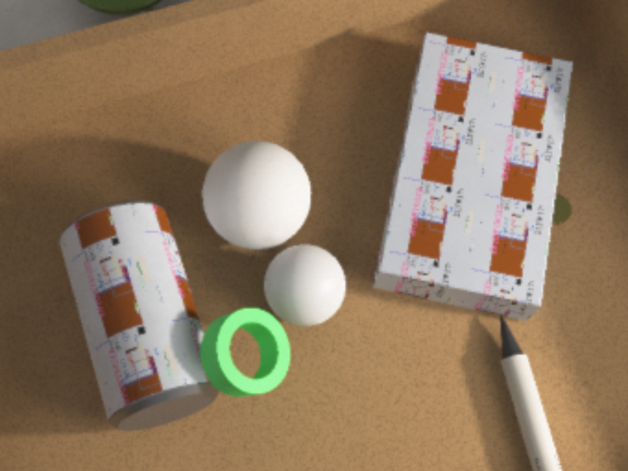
<question>Estimate the camera's range to the can at pixel (x=137, y=314).
A. 9.2 in
B. 14.5 in
C. 35.5 in
D. 22.7 in</question>
<answer>D</answer>
<question>Tell me how far into the scene the point at (x=425, y=366) sits, measured from the camera.
A. 12.5 in
B. 6.1 in
C. 25.4 in
D. 3.0 in</question>
<answer>C</answer>
<question>How far away does the point at (x=87, y=383) sit from the point where this was shot?
A. 36.5 in
B. 24.7 in
C. 16.7 in
D. 11.3 in</question>
<answer>B</answer>
